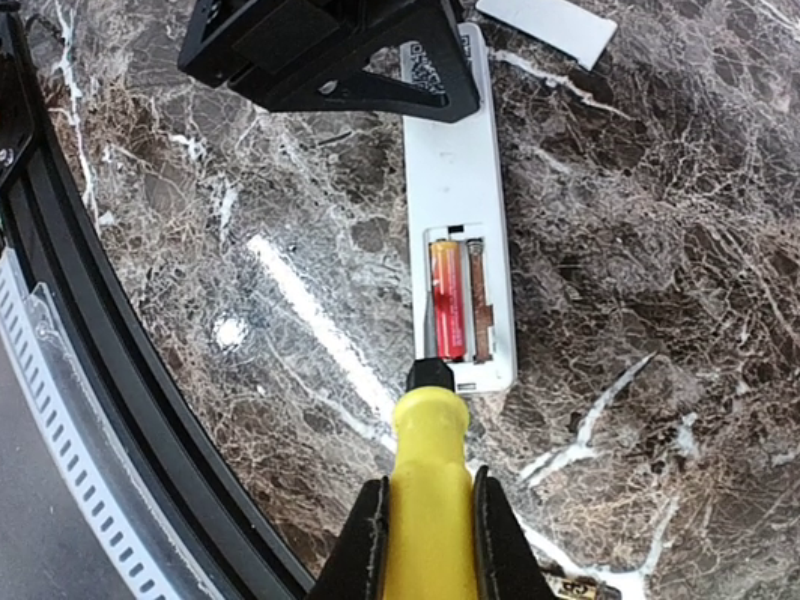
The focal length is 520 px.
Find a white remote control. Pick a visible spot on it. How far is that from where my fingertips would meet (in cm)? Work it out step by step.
Where the fingertips would meet: at (431, 501), depth ≈ 9.4 cm
White remote control: at (456, 164), depth ≈ 19.3 cm
Forward = object depth − fingertip depth = 19.3 − 9.4 = 9.9 cm
Right of the fingertips ≈ 1.0 cm
Down from the fingertips ≈ -8.0 cm
Total distance = √(forward² + right² + down²) = √(9.9² + 1.0² + (-8.0)²) = 12.8 cm
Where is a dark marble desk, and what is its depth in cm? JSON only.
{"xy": [745, 254], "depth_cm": 18.0}
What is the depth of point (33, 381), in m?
0.261
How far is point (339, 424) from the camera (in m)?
0.211
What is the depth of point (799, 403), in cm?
16.5
